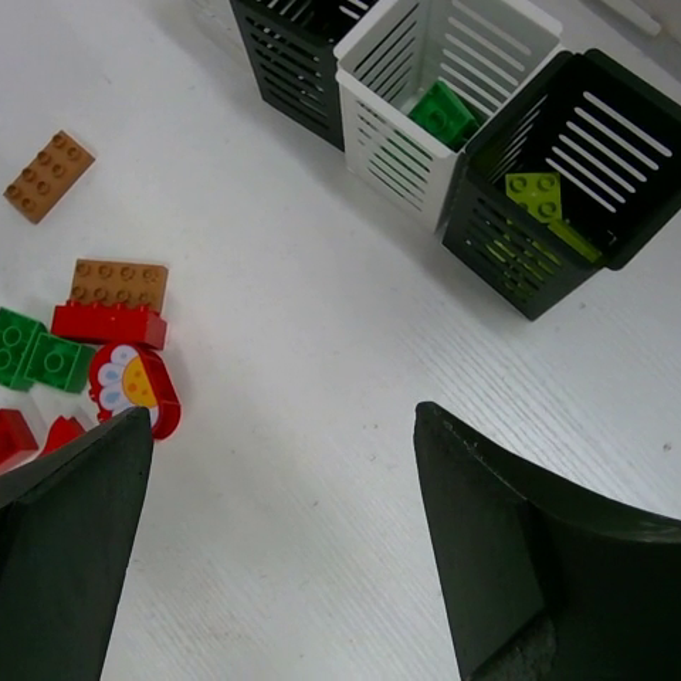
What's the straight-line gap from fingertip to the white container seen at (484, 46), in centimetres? 25.2 cm
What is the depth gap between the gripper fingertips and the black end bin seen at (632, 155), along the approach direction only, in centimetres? 16.8 cm
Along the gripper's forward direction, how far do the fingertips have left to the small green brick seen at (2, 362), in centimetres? 14.5 cm
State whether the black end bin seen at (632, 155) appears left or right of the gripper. right
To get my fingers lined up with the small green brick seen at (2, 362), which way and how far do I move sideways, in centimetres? left 19.0 cm
